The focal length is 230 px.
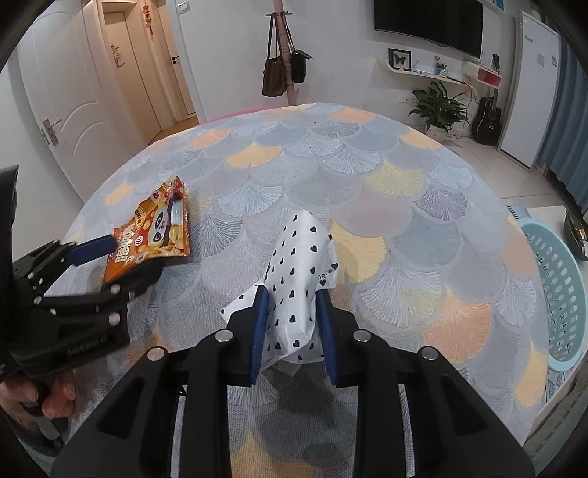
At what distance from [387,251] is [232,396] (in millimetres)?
132

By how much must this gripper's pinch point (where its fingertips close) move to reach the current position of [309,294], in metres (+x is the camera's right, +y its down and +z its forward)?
(0.006, -0.013, -0.034)

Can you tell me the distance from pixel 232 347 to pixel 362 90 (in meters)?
1.836

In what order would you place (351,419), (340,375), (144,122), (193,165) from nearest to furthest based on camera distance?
(340,375) < (351,419) < (193,165) < (144,122)

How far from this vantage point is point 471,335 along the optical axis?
3.87 inches

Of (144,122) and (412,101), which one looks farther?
(144,122)

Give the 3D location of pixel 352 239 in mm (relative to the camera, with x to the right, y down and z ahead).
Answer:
(41, 0, 152)

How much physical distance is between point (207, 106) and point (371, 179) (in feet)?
5.567

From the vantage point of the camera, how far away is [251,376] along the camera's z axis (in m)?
0.062

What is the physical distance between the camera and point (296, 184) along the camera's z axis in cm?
19.1

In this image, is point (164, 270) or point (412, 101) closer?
point (164, 270)

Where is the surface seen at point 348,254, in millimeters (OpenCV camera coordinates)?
(36, 10, 146)

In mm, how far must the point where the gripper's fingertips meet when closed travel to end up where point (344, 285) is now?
32

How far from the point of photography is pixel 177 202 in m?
0.175

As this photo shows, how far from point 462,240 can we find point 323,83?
164.8cm

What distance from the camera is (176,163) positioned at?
9.78 inches

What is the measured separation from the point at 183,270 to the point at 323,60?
5.447 feet

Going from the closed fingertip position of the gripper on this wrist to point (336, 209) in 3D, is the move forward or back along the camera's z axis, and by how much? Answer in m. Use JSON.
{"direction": "forward", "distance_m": 0.040}

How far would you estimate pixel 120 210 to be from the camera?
8.47 inches

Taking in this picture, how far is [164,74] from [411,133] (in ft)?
10.790

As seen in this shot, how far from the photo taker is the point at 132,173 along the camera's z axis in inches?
10.34

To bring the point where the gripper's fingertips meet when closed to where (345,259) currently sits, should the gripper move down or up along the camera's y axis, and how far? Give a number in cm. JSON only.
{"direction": "up", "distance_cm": 2.3}

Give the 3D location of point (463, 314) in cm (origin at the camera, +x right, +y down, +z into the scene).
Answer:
(10.7, 4.7, 10.8)

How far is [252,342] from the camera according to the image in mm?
75

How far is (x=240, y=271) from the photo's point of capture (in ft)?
0.486

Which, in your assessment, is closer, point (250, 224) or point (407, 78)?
point (250, 224)

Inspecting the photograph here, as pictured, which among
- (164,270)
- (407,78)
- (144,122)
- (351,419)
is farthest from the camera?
(144,122)
